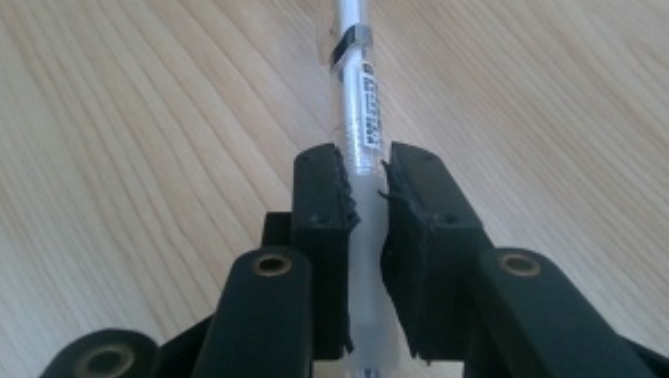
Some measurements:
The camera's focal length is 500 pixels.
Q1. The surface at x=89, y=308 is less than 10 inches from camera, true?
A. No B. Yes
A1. B

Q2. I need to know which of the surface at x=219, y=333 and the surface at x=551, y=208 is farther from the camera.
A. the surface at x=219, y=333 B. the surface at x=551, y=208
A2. B

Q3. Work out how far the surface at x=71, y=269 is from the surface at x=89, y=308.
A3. 0.6 inches.

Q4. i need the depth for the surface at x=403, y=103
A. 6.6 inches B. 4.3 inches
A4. A

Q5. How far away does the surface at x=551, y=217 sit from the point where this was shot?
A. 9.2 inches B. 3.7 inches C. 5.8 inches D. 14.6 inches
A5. C

